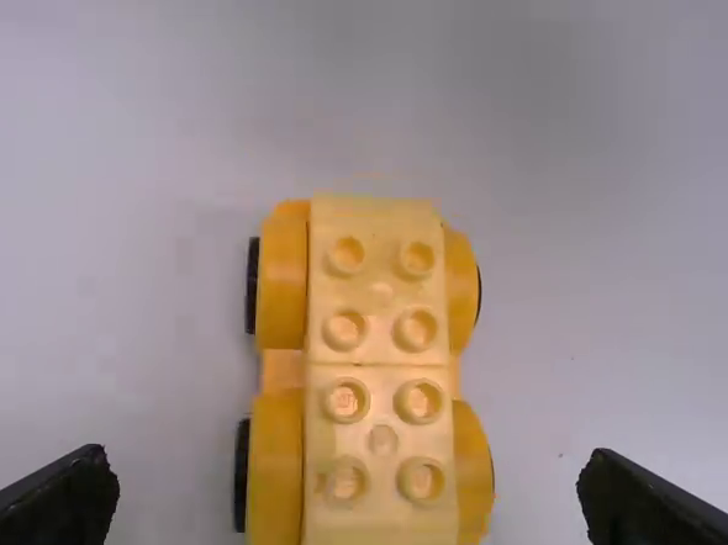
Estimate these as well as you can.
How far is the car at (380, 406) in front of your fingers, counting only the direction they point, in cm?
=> 1.1 cm.
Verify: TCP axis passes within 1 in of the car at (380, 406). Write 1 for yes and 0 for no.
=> 1
